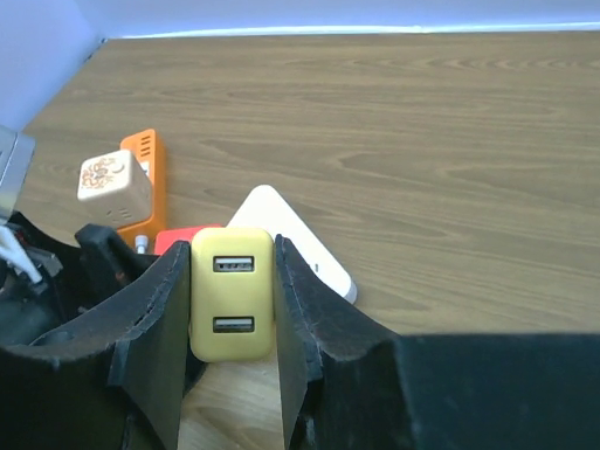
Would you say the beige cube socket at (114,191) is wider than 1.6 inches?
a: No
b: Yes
b
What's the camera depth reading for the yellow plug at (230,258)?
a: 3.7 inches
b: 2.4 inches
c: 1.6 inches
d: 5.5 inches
d
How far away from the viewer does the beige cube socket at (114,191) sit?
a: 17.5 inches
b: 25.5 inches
a
